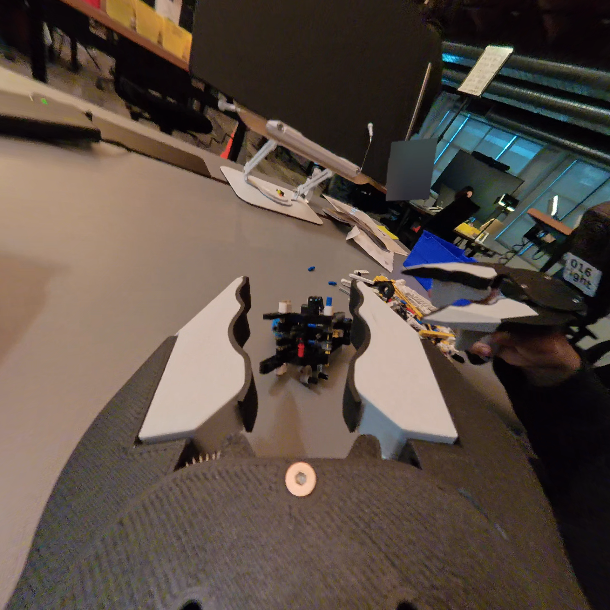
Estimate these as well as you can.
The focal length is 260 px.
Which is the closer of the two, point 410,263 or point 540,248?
point 410,263
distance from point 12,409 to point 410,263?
732 millimetres
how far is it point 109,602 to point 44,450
138 millimetres
